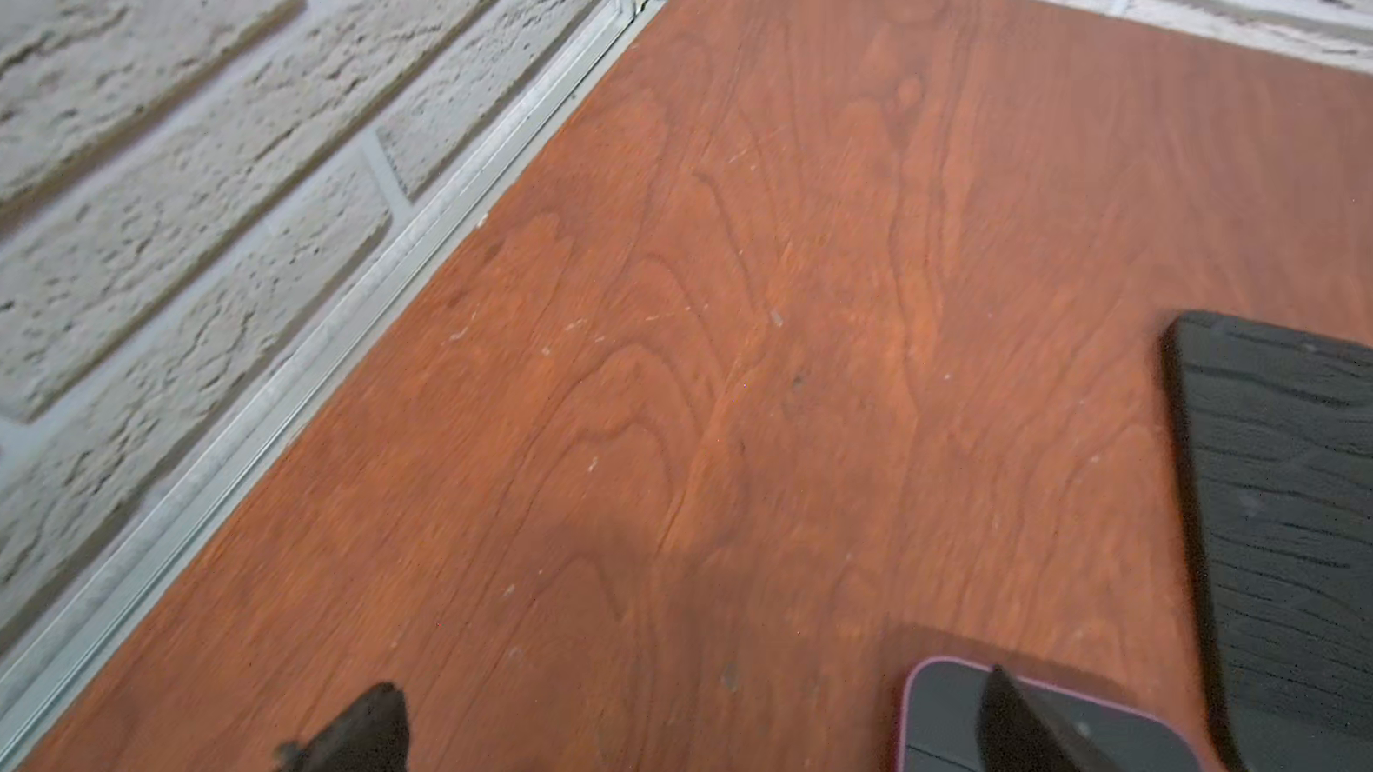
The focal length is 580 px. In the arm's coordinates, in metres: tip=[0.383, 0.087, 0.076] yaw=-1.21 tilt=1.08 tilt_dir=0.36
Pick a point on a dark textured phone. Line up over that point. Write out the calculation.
Dark textured phone: at (1319, 551)
Where the gripper would land: (696, 736)
Gap right in the picture ≈ 0.184 m
Gap up in the picture ≈ 0.044 m
Picture right, in the arm's axes = (cos(yaw), sin(yaw)) = (cos(-1.21), sin(-1.21)) = (0.353, -0.936)
Picture up, in the arm's axes = (-sin(yaw), cos(yaw)) = (0.936, 0.353)
Move = gap right × picture right + gap up × picture up = 0.184 × (0.353, -0.936) + 0.044 × (0.936, 0.353) = (0.106, -0.157) m
Target = tip + move = (0.383, 0.087) + (0.106, -0.157) = (0.489, -0.070) m
Distance to move = √(0.106² + (-0.157)²) = 0.189 m
Already lined up (within 0.02 m)? 0.189 ≥ 0.02, so no
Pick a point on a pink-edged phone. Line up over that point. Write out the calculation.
Pink-edged phone: at (942, 743)
Where the gripper would land: (696, 736)
Gap right in the picture ≈ 0.061 m
Gap up in the picture ≈ -0.003 m
Picture right, in the arm's axes = (cos(yaw), sin(yaw)) = (cos(-1.21), sin(-1.21)) = (0.353, -0.936)
Picture up, in the arm's axes = (-sin(yaw), cos(yaw)) = (0.936, 0.353)
Move = gap right × picture right + gap up × picture up = 0.061 × (0.353, -0.936) + (-0.003) × (0.936, 0.353) = (0.019, -0.058) m
Target = tip + move = (0.383, 0.087) + (0.019, -0.058) = (0.402, 0.029) m
Distance to move = √(0.019² + (-0.058)²) = 0.061 m
Already lined up (within 0.02 m)? 0.061 ≥ 0.02, so no
